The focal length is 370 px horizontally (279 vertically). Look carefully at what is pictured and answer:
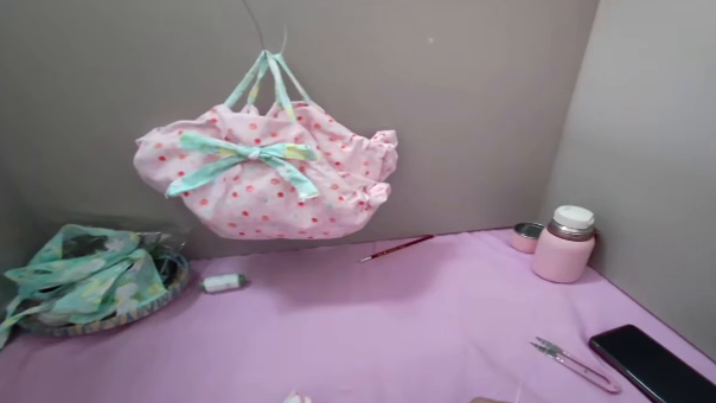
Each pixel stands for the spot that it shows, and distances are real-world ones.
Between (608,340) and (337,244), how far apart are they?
1.487ft

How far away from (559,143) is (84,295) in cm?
71.2

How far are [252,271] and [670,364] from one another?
1.916ft

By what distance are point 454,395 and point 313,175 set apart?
1.133 ft

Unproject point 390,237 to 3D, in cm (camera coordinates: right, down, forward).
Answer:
(6.6, 9.0, 69.8)

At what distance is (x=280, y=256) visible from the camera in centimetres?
66.2

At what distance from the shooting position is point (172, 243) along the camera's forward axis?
61.2cm

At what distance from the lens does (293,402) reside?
0.363 m

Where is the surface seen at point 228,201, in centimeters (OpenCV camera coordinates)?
(-13.7, -0.1, 43.9)

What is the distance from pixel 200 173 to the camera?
1.375ft

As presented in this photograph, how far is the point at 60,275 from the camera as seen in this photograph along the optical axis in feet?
1.728

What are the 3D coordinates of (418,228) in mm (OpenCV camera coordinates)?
(114, 66, 672)

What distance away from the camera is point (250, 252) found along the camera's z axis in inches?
25.82

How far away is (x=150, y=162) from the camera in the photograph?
0.452 meters

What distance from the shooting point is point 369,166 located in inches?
19.42

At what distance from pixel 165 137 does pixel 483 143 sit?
44.3 cm

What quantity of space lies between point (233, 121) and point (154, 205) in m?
0.278

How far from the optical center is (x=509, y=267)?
22.69 inches
